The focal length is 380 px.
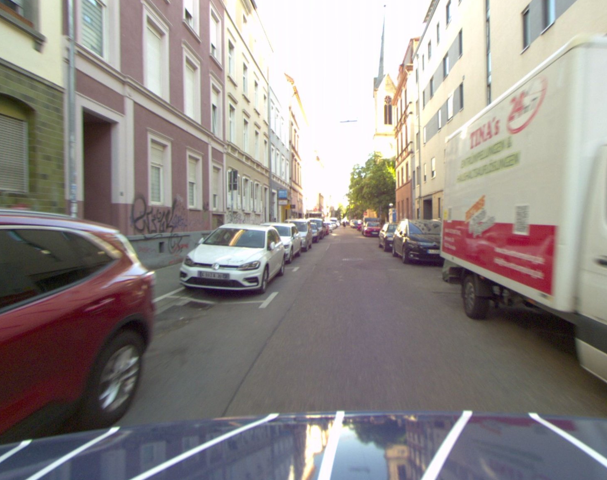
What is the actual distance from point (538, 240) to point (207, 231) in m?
13.8

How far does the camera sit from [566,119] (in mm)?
2958

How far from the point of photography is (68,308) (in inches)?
108

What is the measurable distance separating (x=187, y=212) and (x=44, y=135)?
21.3 ft

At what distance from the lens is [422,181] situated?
95.2 feet

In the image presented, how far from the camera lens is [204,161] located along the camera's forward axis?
15489 millimetres

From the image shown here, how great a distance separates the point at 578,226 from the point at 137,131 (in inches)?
421

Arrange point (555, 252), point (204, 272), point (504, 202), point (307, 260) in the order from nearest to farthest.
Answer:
1. point (555, 252)
2. point (504, 202)
3. point (204, 272)
4. point (307, 260)

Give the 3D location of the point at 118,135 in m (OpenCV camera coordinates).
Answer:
(-4.73, -2.74, 10.23)

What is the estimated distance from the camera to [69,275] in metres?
2.80

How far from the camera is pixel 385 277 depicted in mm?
10724

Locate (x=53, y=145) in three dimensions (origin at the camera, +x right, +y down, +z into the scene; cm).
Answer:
(-481, -186, 780)

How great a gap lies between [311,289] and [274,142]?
2295cm

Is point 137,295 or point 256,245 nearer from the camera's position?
point 137,295

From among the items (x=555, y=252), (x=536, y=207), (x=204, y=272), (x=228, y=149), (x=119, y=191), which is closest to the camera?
(x=555, y=252)

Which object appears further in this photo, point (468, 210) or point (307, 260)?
point (307, 260)

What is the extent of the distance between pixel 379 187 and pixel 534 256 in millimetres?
52502

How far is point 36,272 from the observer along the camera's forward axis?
257cm

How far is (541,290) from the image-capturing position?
3330mm

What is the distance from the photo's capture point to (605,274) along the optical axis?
8.51ft

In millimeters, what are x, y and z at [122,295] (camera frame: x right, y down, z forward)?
(-1487, 462, 3351)

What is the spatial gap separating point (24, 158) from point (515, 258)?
824 cm

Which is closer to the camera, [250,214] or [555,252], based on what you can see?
[555,252]
